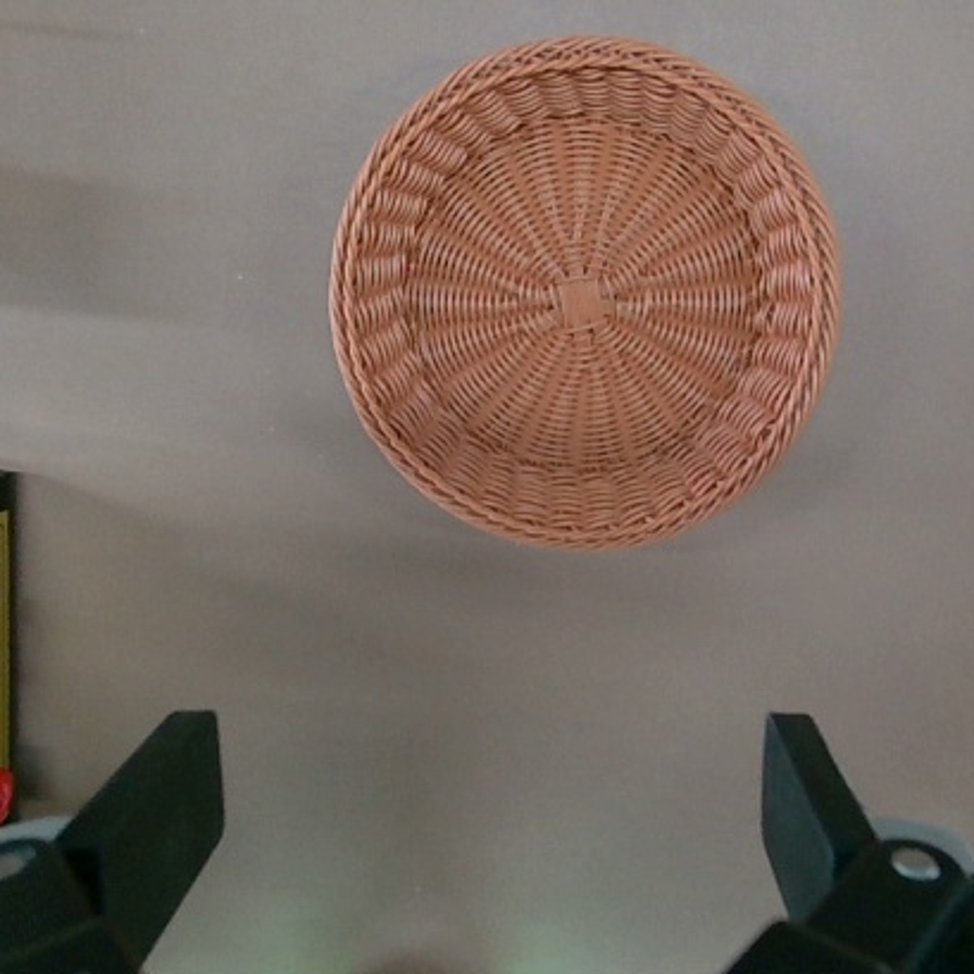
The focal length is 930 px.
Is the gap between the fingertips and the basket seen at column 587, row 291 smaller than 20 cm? no
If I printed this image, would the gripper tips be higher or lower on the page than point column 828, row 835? higher
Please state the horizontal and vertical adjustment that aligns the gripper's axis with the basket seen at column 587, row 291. right: 2.6 cm / up: 6.9 cm
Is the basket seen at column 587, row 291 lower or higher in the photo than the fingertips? higher
